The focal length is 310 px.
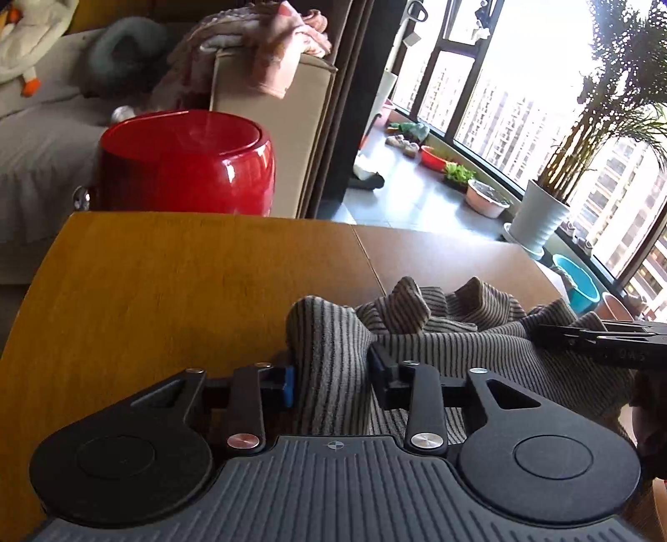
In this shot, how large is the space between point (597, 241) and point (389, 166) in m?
1.57

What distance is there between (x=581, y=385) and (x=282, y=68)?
0.60 meters

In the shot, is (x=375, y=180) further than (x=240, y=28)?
Yes

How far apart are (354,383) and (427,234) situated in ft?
0.81

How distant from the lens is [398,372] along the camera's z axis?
0.11 metres

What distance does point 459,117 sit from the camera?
8.234 feet

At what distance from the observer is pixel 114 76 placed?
688 mm

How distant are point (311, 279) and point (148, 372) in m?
0.13

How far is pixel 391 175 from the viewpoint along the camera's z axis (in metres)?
2.02

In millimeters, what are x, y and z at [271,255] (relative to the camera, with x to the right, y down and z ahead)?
(-48, -15, 235)

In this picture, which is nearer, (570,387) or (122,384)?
(122,384)

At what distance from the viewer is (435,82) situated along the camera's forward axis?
9.019ft

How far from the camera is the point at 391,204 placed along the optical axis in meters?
1.67

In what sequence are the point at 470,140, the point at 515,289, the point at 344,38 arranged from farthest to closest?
the point at 470,140 → the point at 344,38 → the point at 515,289

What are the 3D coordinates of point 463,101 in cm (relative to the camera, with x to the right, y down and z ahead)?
(121.3, -163.7, 241.9)

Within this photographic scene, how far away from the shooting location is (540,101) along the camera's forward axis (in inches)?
67.07

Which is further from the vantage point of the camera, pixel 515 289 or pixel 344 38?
pixel 344 38

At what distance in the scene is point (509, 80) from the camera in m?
1.92

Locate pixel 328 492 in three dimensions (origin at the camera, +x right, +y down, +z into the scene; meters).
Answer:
(-0.001, 0.039, 0.047)

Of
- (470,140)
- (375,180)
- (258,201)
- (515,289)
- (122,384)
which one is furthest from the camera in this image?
(470,140)

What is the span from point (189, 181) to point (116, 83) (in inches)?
35.93

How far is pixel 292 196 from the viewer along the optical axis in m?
0.71

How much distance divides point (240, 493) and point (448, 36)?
143.73 inches
